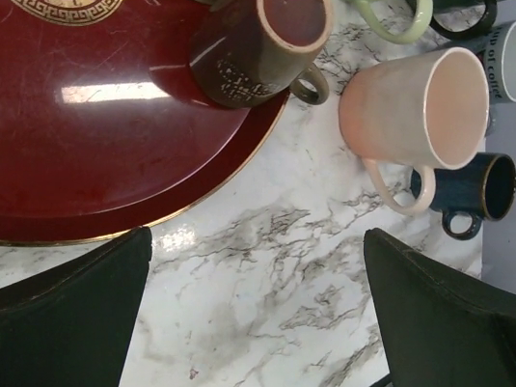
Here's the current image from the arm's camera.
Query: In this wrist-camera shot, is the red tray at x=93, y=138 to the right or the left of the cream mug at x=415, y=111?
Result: Left.
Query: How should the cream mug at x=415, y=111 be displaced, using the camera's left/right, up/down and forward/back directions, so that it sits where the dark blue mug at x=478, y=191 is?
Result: 8.6 cm to the right, then 5.5 cm down, then 7.7 cm forward.
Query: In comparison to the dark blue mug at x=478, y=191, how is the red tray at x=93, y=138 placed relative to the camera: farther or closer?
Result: Closer.
